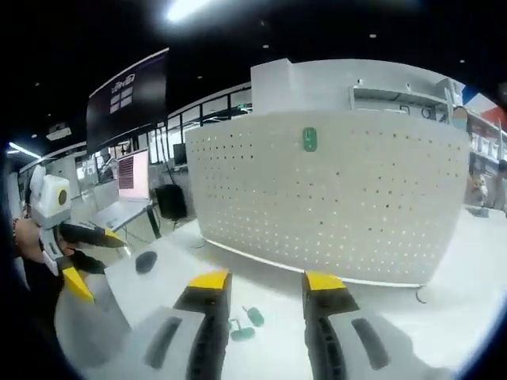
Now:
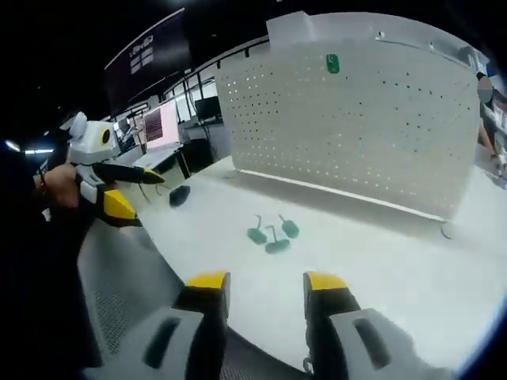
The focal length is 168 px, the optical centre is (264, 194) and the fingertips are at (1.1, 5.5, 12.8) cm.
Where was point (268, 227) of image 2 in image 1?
[232, 320]
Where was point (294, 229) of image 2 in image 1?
[259, 317]
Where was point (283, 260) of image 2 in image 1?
[249, 348]
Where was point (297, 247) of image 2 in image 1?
[263, 335]
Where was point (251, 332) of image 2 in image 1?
out of view
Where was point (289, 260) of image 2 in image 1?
[254, 348]
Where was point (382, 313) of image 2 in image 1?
out of view
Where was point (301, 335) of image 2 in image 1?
out of view
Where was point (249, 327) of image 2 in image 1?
out of view
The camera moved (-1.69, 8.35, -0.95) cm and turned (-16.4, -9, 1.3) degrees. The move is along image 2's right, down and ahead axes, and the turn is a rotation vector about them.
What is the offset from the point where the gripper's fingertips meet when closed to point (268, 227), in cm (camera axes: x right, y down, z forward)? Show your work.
Same point in image 1: (232, 320)
Lens distortion: too large to triangulate
Estimated depth ≈ 34.5 cm
Right of the camera ≈ 0.9 cm
Down from the camera ≈ 7.0 cm
From the fingertips = (right, down, depth) - fingertips = (0.9, 7.0, 34.5) - (1.1, 5.5, 12.8) = (-0.2, 1.5, 21.7) cm
Between the fingers? no
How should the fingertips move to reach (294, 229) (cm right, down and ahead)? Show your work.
Same point in image 1: (259, 317)
Lens distortion: too large to triangulate
Estimated depth ≈ 32.1 cm
Right of the camera ≈ 5.9 cm
Down from the camera ≈ 6.9 cm
From the fingertips = (right, down, depth) - fingertips = (5.9, 6.9, 32.1) - (1.1, 5.5, 12.8) = (4.8, 1.4, 19.3) cm
Between the fingers? no
